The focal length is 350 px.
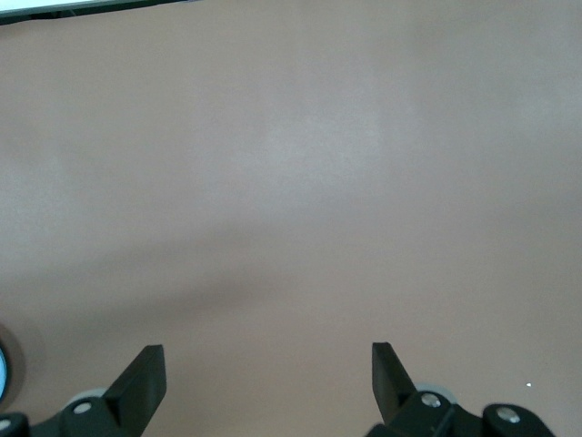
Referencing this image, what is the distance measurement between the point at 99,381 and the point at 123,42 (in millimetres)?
578

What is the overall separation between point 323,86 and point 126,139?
0.340m

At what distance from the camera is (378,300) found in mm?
640

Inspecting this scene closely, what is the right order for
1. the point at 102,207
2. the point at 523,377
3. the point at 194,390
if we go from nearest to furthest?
the point at 102,207 < the point at 194,390 < the point at 523,377

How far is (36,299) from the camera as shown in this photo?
591mm

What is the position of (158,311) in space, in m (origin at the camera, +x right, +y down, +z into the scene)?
(-0.234, 0.160, 0.610)

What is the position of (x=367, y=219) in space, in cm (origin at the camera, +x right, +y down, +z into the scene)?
(13.2, 0.0, 62.5)

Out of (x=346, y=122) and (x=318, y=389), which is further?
(x=318, y=389)

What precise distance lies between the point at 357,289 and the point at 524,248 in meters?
0.324

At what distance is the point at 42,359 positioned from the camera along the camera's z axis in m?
0.601

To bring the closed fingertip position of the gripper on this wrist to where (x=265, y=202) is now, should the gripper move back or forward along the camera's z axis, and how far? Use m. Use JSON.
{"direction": "forward", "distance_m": 0.444}

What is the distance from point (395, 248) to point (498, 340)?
0.908ft

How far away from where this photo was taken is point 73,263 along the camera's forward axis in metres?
0.591

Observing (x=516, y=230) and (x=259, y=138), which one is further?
(x=516, y=230)

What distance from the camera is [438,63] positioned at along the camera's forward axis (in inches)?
23.96

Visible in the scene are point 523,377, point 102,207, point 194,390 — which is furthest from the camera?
point 523,377

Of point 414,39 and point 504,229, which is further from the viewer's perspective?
point 504,229

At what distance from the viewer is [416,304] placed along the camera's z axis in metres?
0.646

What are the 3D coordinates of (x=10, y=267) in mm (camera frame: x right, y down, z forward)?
(-473, 79, 583)

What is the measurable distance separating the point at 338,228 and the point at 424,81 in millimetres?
297

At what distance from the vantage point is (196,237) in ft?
1.981

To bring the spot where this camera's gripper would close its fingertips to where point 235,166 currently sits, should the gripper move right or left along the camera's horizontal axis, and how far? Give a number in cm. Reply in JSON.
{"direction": "left", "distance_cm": 8.7}

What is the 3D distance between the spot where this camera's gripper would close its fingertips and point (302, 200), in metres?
0.459

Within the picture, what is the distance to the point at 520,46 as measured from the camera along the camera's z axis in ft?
2.025

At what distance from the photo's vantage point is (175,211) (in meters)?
0.597

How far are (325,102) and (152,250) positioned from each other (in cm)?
38.9

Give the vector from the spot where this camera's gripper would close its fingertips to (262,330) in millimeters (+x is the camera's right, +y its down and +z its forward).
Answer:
(-45, 138, 464)
